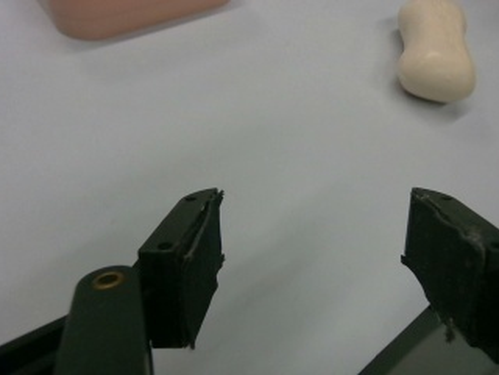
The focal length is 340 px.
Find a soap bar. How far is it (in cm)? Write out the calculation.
Pixel: (434, 66)
Endpoints: (404, 51), (468, 51)
Span in the image = 468 - 404 = 64 px
Actual span: about 4.0 cm
Depth = focal length * actual span / span in the image = 340 * 4.0 / 64 = 21.2 cm
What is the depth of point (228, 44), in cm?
22.6
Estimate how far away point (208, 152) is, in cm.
18.0
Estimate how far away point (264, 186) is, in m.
0.174
